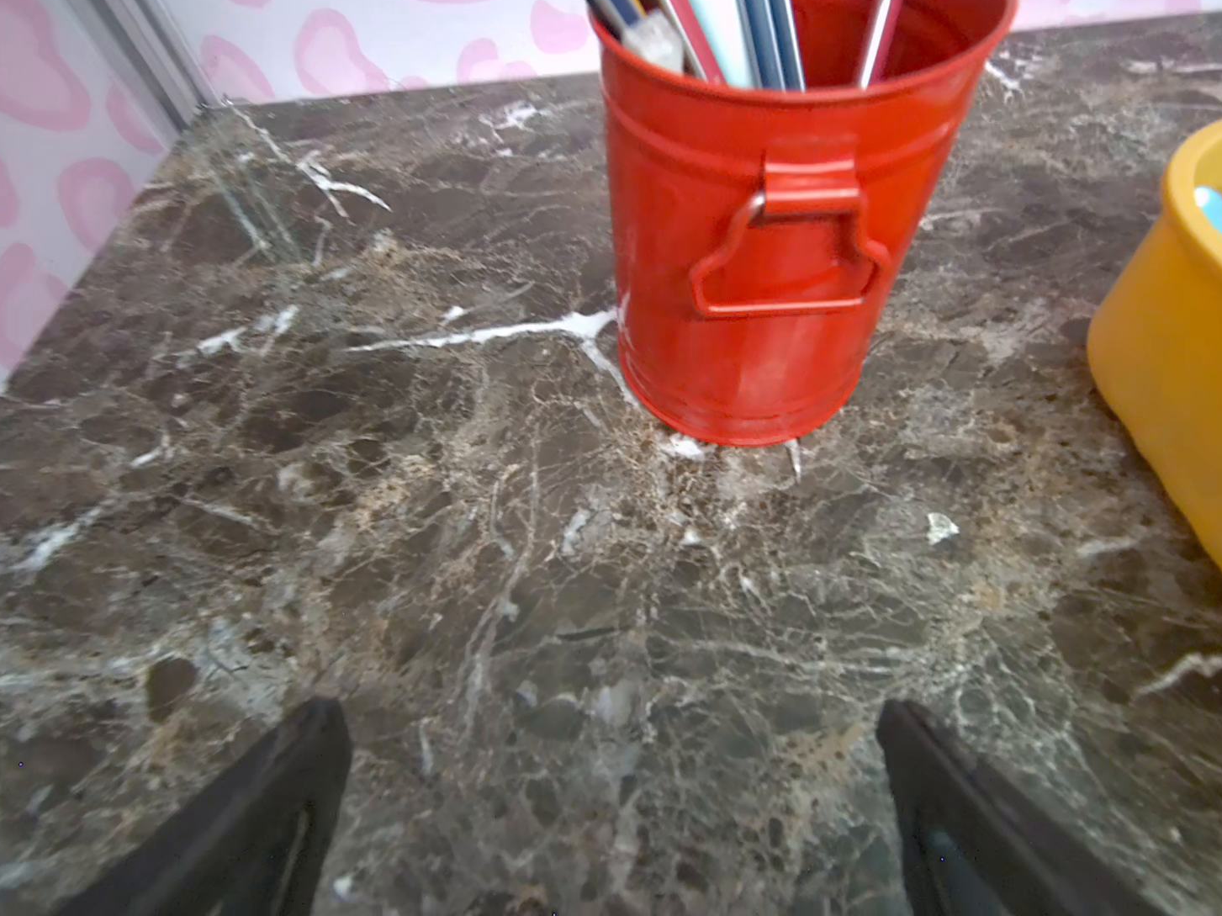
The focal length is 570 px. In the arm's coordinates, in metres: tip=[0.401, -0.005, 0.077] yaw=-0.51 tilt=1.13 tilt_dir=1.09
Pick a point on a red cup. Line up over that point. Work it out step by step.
Red cup: at (768, 188)
Spot straight below the gripper: (623, 781)
Gap right in the picture ≈ 0.033 m
Gap up in the picture ≈ 0.084 m
Picture right, in the arm's axes = (cos(yaw), sin(yaw)) = (cos(-0.51), sin(-0.51)) = (0.873, -0.488)
Picture up, in the arm's axes = (-sin(yaw), cos(yaw)) = (0.488, 0.873)
Move = gap right × picture right + gap up × picture up = 0.033 × (0.873, -0.488) + 0.084 × (0.488, 0.873) = (0.070, 0.057) m
Goal = tip + move = (0.401, -0.005) + (0.070, 0.057) = (0.471, 0.052) m
Length of the move = √(0.070² + 0.057²) = 0.090 m
Lined up before moving (within 0.02 m)? 0.090 ≥ 0.02, so no
